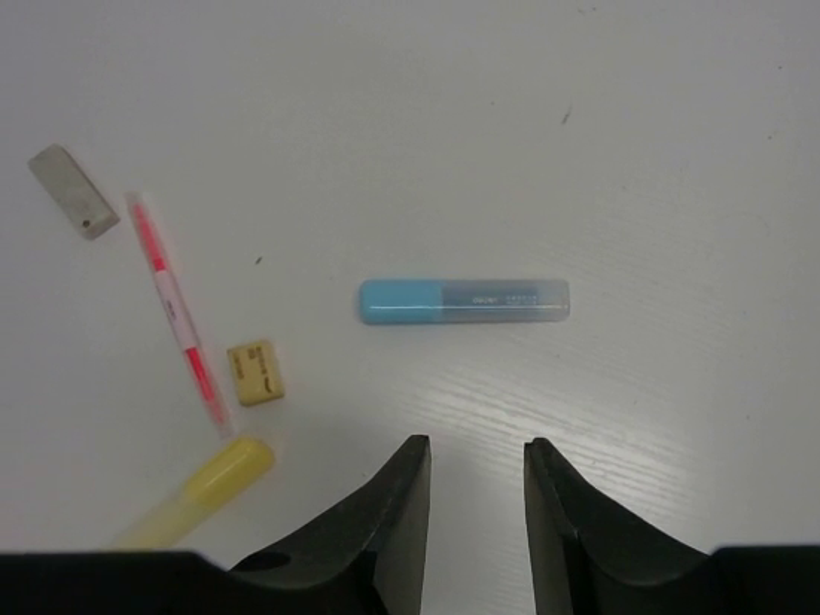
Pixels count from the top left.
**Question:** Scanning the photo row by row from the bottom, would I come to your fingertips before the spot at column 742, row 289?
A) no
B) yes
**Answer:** B) yes

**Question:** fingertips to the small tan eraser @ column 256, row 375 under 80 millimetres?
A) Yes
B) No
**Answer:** B) No

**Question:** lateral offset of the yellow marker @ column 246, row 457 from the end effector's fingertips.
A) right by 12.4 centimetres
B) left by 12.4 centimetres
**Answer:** B) left by 12.4 centimetres

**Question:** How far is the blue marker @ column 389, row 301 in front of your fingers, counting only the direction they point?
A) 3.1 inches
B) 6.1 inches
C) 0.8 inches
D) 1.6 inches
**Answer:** B) 6.1 inches

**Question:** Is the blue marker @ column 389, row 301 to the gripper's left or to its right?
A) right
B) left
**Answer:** B) left

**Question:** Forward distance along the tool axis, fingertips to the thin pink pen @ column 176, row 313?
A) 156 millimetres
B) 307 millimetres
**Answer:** A) 156 millimetres

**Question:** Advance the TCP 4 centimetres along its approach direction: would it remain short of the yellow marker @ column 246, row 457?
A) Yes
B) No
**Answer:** A) Yes

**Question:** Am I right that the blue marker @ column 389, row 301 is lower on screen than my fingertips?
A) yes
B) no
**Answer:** B) no

